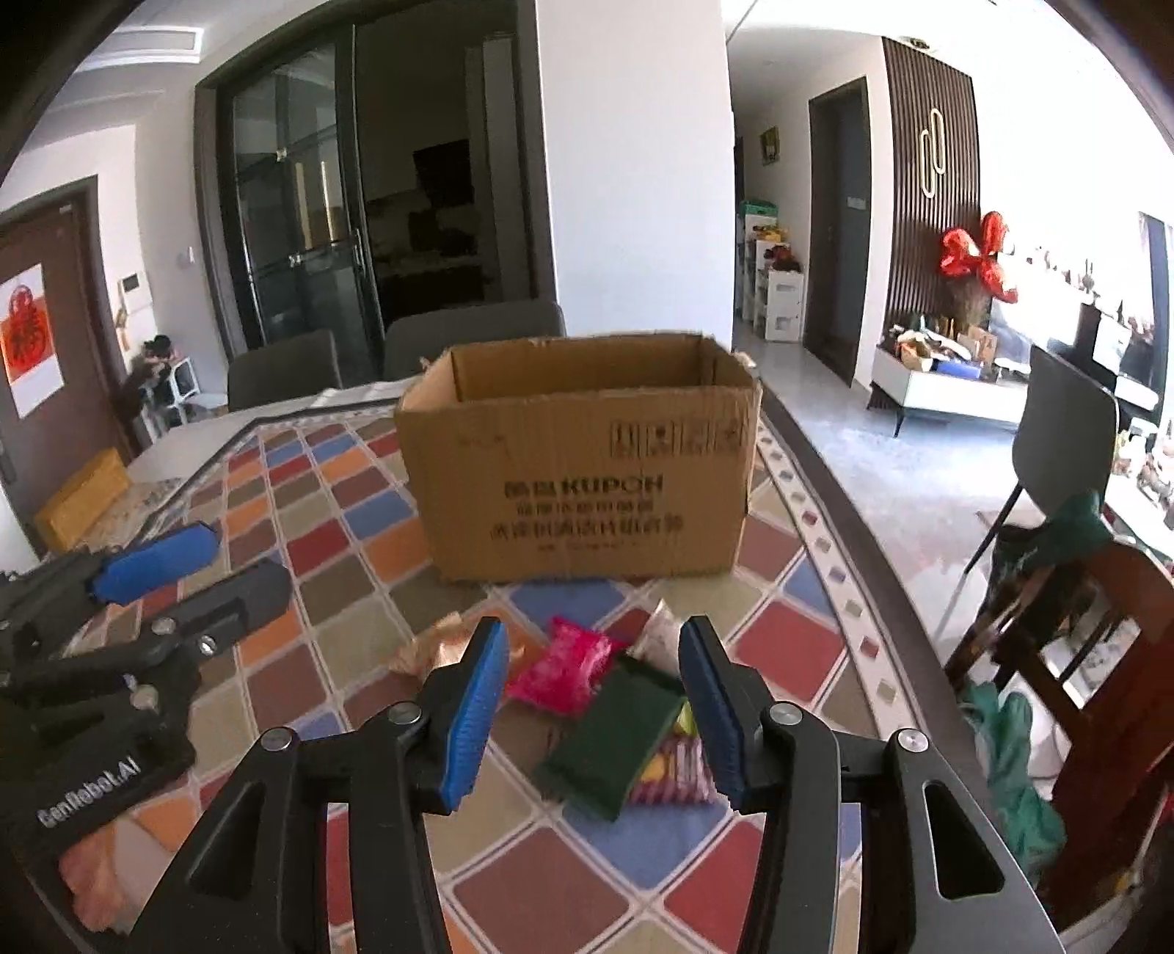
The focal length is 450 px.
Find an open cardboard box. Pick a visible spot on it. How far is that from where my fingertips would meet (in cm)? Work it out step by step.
Where the fingertips would meet: pixel (597, 630), depth ≈ 12.9 cm
Open cardboard box: pixel (587, 476), depth ≈ 28.4 cm
Forward = object depth − fingertip depth = 28.4 − 12.9 = 15.5 cm
Right of the fingertips ≈ -0.5 cm
Down from the fingertips ≈ -5.5 cm
Straight-line distance = √(forward² + right² + down²) = √(15.5² + (-0.5)² + (-5.5)²) = 16.5 cm
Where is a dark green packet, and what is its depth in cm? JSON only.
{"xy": [612, 742], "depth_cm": 21.1}
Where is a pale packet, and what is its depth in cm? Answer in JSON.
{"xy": [660, 631], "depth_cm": 27.0}
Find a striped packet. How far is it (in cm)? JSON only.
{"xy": [671, 770], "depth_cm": 21.2}
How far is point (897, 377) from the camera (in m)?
1.89
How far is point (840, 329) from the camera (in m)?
2.71
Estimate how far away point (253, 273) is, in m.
1.38
